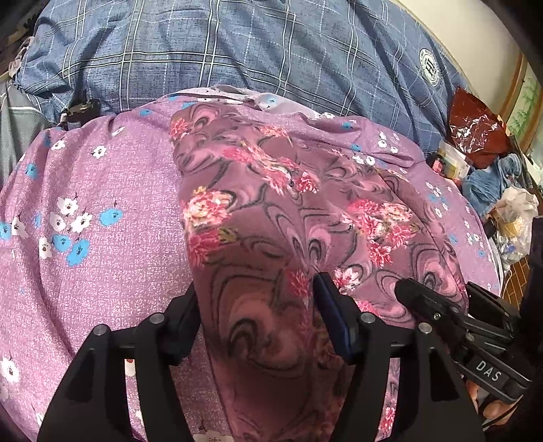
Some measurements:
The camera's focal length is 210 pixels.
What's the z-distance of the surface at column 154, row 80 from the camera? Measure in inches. 10.0 in
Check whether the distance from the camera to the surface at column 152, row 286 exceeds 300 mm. no
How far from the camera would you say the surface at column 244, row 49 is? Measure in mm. 263 mm
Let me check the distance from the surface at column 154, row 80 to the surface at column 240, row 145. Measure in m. 0.278 m
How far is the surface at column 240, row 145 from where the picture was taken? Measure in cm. 12.8 cm
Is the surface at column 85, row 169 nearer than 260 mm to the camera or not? yes
